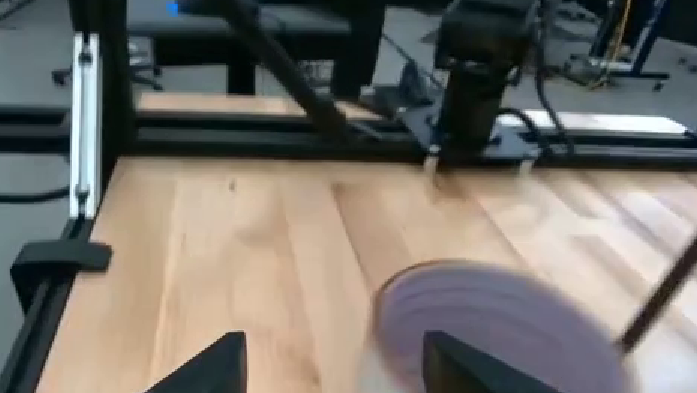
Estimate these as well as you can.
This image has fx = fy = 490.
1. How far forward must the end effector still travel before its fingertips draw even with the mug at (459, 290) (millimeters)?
80 millimeters
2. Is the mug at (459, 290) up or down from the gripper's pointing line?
down
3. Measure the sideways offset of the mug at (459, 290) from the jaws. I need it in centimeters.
5.4 centimeters to the right
